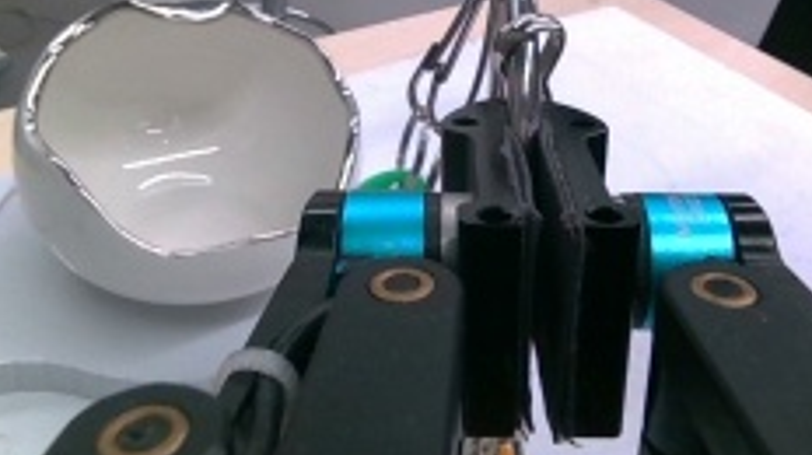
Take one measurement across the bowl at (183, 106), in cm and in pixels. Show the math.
Real span ≈ 12.9 cm
Edges: (108, 289), (247, 10)
Span in pixels = √((247 - 108)² + (289 - 10)²) = 312 px
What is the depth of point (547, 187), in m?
0.09
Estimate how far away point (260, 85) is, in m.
0.35
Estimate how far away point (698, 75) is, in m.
0.64
